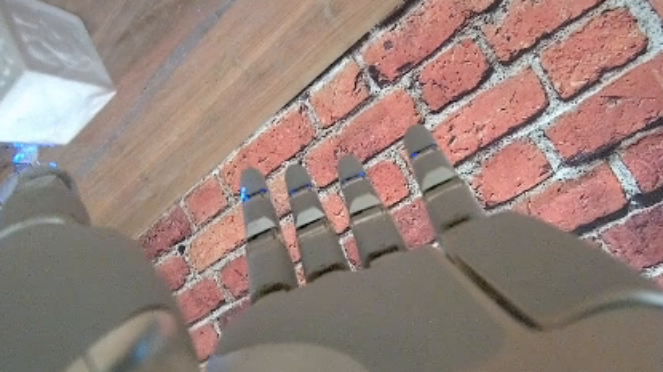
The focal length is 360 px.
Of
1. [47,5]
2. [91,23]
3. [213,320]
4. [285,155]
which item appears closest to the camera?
[47,5]

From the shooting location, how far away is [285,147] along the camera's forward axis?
0.563 metres

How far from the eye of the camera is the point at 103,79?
193 mm

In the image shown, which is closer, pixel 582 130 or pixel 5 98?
pixel 5 98

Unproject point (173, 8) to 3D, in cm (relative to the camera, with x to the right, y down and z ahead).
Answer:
(-11.5, -11.8, 24.8)

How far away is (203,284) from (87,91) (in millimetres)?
521

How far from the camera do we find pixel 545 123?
0.468 meters

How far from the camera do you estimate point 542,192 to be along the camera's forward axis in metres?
0.477

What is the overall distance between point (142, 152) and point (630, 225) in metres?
0.578

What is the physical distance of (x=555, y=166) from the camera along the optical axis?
470 millimetres

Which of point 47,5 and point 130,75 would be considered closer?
point 47,5

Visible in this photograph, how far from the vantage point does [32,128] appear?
181mm

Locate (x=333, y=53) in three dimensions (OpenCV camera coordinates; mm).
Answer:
(-1, -166, 491)

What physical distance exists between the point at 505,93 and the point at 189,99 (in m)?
0.383

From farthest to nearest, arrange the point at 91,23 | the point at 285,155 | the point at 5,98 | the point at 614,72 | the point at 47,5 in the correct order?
the point at 285,155, the point at 614,72, the point at 91,23, the point at 47,5, the point at 5,98

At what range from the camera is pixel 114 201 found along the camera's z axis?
47.2cm

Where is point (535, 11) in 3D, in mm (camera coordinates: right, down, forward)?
(239, -190, 459)

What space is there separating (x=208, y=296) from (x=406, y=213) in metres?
0.391

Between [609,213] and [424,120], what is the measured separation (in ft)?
0.766

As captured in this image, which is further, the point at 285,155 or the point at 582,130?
the point at 285,155

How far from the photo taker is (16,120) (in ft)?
0.558

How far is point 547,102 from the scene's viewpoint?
0.465 meters

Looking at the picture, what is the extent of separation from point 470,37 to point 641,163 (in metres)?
0.231
